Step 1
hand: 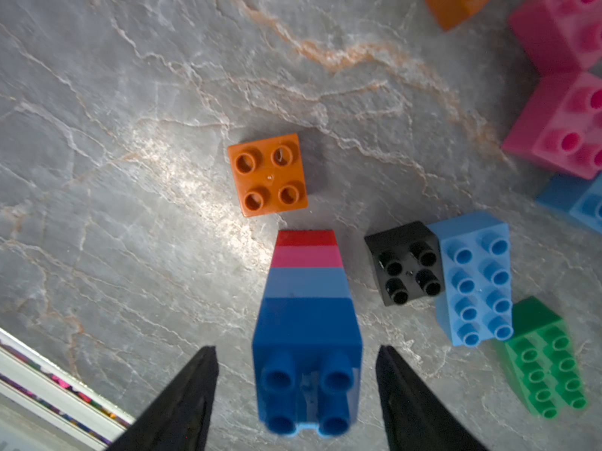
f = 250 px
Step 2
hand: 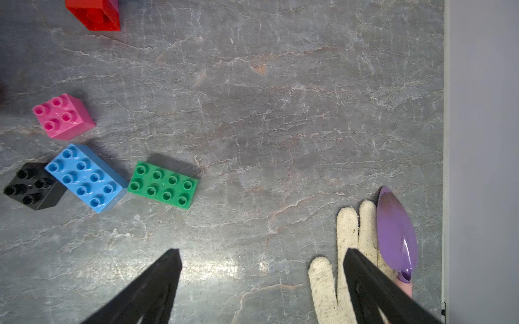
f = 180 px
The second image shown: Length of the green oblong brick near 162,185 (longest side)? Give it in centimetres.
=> 6.5
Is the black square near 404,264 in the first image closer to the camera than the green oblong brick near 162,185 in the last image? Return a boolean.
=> true
